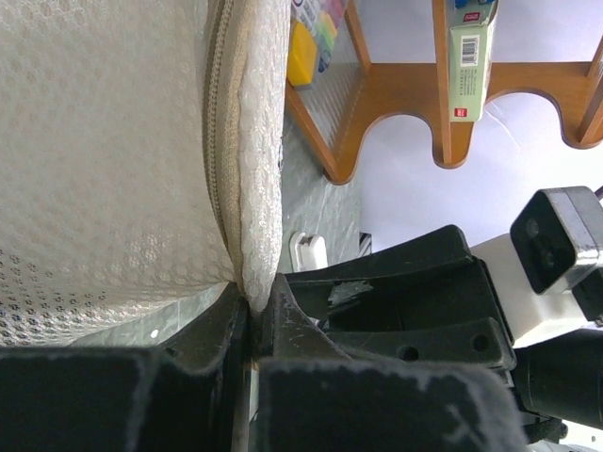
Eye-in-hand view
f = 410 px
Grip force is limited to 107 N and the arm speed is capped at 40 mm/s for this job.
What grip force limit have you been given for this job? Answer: The grip force limit is 107 N.
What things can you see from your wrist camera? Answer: I can see a pale mesh item with a zipper, black gripper parts, a brown wooden shelf, a green and white box, a yellow object and a grey surface.
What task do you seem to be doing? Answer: I seem to be handling a mesh bag or cover by the fabric along its zipper.
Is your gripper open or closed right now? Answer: My gripper is closed on the edge of the mesh fabric.
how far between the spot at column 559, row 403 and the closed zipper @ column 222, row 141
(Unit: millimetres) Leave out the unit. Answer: 255
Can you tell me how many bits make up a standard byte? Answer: Eight bits
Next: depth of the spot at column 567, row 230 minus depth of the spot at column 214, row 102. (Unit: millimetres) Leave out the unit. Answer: 78
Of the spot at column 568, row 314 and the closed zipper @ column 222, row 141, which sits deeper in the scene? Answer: spot at column 568, row 314
